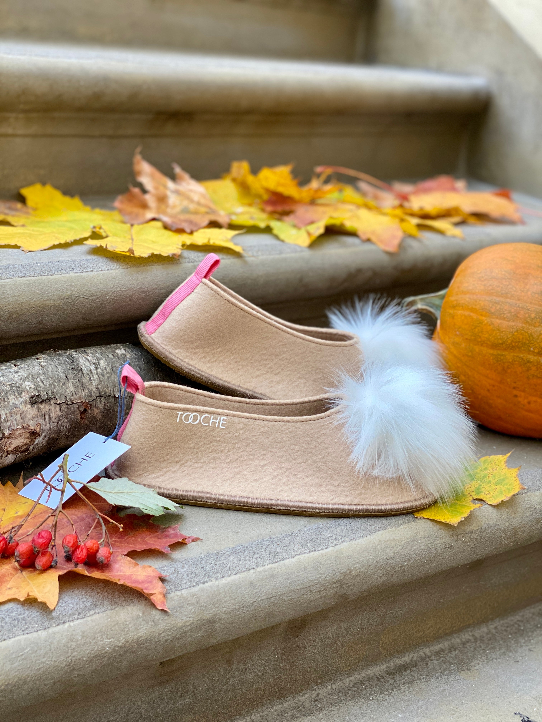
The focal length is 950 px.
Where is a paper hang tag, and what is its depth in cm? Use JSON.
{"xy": [78, 467], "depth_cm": 64.9}
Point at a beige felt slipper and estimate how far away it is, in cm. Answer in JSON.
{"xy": [287, 453], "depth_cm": 67.9}
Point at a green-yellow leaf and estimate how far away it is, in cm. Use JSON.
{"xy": [158, 238], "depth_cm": 80.7}
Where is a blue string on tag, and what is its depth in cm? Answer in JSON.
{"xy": [120, 403], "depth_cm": 68.0}
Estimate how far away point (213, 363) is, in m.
0.720
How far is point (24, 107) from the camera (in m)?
0.867
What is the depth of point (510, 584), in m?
0.754
